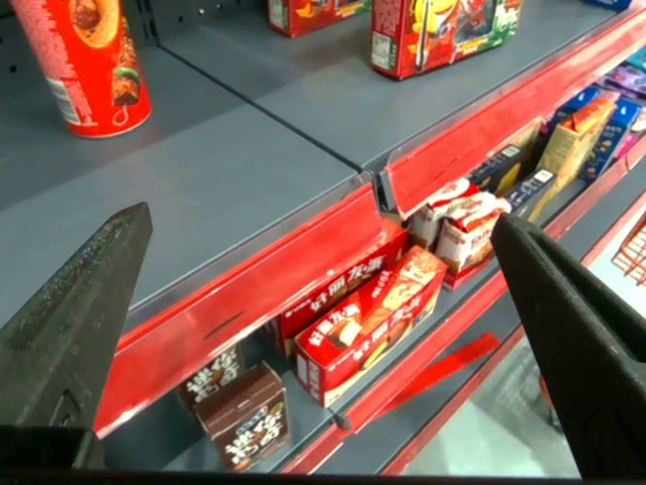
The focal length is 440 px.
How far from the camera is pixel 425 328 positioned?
688 mm

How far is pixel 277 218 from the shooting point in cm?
26.5

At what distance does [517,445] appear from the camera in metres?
1.052

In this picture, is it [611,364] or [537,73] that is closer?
[611,364]

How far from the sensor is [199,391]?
54.1 cm

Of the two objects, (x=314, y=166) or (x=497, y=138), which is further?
(x=497, y=138)

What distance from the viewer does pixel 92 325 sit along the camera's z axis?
0.283 feet

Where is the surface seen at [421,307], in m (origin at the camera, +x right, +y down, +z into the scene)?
(0.140, 0.095, 0.661)

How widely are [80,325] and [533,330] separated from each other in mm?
100

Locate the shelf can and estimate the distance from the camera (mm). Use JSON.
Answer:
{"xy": [86, 61], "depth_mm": 277}

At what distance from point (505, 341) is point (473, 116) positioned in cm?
88.5

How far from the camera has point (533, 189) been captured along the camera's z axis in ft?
2.493

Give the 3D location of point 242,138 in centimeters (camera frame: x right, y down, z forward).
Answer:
(-5.9, -7.5, 32.3)

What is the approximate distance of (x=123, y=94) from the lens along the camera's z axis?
1.003ft

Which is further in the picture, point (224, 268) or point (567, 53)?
point (567, 53)

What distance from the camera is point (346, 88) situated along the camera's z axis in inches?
14.70

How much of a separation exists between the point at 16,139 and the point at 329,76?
25.4cm

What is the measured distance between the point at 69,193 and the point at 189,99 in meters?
0.129
